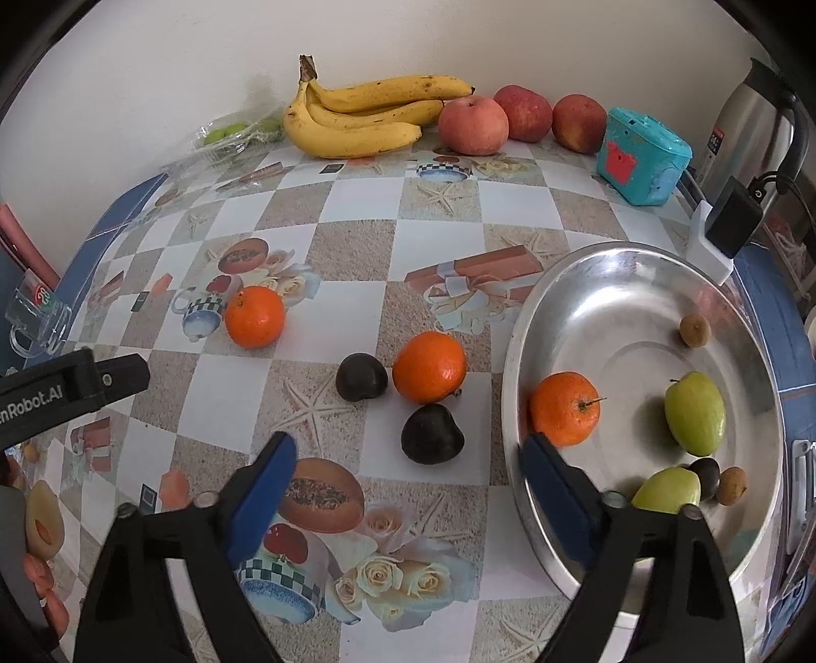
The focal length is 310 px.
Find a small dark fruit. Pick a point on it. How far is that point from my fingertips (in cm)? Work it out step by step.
Where the fingertips would meet: at (409, 437), depth ≈ 12.9 cm
Small dark fruit: at (432, 436), depth ≈ 13.6 cm
Forward = object depth − fingertip depth = 13.6 − 12.9 = 0.7 cm
Right of the fingertips ≈ 1.0 cm
Down from the fingertips ≈ 0.2 cm
Distance = √(forward² + right² + down²) = √(0.7² + 1.0² + 0.2²) = 1.2 cm
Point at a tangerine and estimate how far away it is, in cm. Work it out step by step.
Pixel: (429, 369)
Edges: (411, 400), (449, 336)
Size in pixels = √((449 − 411)² + (400 − 336)²) = 74 px
Physical size ≈ 3.5 cm
Distance from the camera = focal length × physical size / size in pixels = 310 × 3.5 / 74 = 14.7 cm
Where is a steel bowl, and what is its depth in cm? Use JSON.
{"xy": [602, 316], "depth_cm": 17.4}
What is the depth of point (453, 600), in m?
0.115
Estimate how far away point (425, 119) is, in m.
0.279
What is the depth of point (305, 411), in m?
0.168
